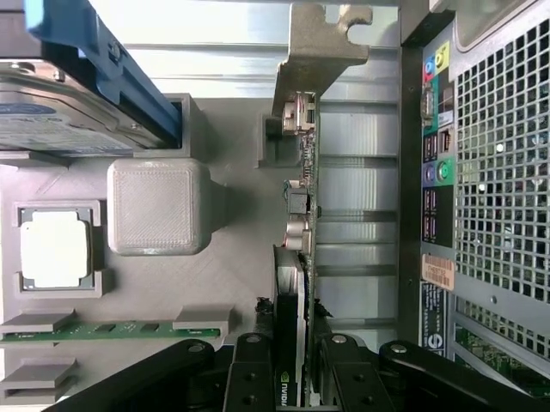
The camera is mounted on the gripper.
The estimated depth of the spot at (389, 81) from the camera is 0.247 m.
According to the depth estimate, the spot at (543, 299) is 0.131 m from the camera.
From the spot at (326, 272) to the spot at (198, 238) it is 0.165 m.
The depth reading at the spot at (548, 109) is 0.130 m.
